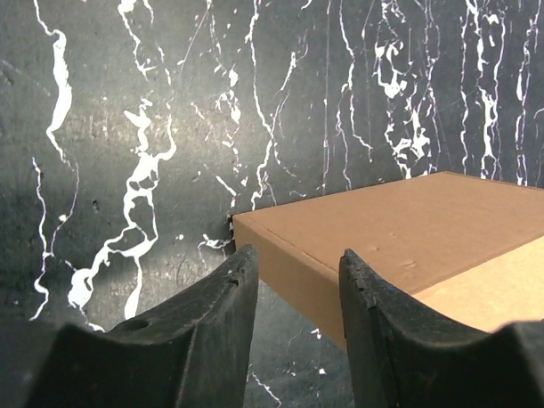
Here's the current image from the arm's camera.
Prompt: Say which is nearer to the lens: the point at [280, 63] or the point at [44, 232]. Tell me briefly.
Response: That's the point at [44, 232].

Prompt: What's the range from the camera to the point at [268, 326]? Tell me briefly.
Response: Its depth is about 26.4 cm.

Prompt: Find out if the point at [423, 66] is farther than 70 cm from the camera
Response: no

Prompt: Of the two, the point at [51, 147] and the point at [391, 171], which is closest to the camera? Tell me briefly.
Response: The point at [51, 147] is closer to the camera.

